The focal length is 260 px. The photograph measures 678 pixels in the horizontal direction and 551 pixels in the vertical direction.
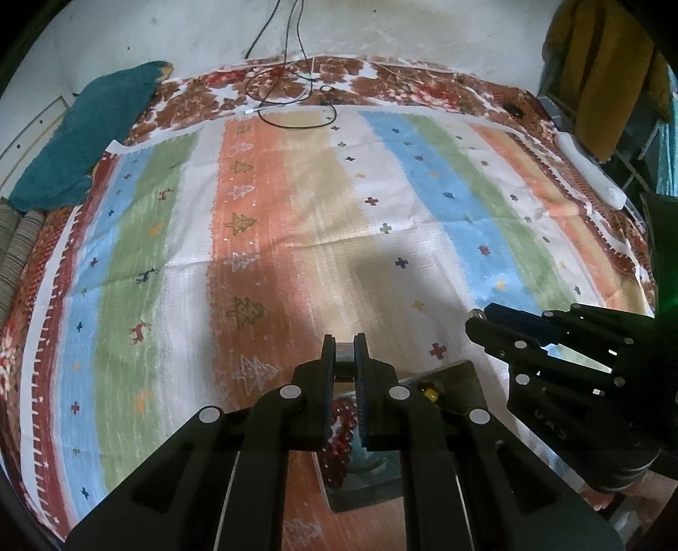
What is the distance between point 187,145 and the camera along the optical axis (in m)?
0.42

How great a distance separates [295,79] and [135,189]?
0.55 meters

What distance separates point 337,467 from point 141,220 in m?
0.42

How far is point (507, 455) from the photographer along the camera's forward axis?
0.05 metres

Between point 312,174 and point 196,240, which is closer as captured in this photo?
point 196,240

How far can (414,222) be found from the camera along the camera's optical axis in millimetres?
350

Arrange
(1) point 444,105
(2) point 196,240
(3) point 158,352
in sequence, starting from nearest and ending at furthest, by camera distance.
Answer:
(3) point 158,352, (2) point 196,240, (1) point 444,105

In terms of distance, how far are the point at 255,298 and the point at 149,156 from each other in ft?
1.51

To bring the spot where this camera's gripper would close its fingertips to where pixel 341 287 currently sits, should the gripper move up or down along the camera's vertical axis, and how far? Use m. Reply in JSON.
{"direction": "up", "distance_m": 0.026}

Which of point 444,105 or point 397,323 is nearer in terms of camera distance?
point 397,323

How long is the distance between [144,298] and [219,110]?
525mm

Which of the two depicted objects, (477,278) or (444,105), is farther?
(444,105)

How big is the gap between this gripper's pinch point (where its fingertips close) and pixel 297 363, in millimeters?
124

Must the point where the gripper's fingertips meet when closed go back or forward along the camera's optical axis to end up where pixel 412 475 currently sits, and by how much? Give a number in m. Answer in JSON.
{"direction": "back", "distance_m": 0.087}

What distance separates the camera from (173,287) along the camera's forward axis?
26.1 cm

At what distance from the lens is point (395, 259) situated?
0.32 metres

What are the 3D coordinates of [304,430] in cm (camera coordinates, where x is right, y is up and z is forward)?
(-1.1, -4.2, 6.3)

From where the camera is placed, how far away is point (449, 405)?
21.4cm

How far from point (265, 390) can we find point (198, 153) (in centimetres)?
44.2

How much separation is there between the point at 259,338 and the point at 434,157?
0.46m

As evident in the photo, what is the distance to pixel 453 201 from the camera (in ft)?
1.27

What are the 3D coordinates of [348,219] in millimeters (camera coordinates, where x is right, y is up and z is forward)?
(6, 81, 344)

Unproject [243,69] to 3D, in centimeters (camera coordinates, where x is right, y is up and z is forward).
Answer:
(-32.4, 68.3, 59.5)

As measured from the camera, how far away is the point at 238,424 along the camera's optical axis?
0.07 metres

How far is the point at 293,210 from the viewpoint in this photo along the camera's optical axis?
0.34 m

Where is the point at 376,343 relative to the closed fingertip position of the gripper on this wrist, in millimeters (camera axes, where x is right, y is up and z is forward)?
(34, -30, 130)

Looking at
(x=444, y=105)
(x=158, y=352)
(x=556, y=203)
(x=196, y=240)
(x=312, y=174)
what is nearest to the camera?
(x=158, y=352)
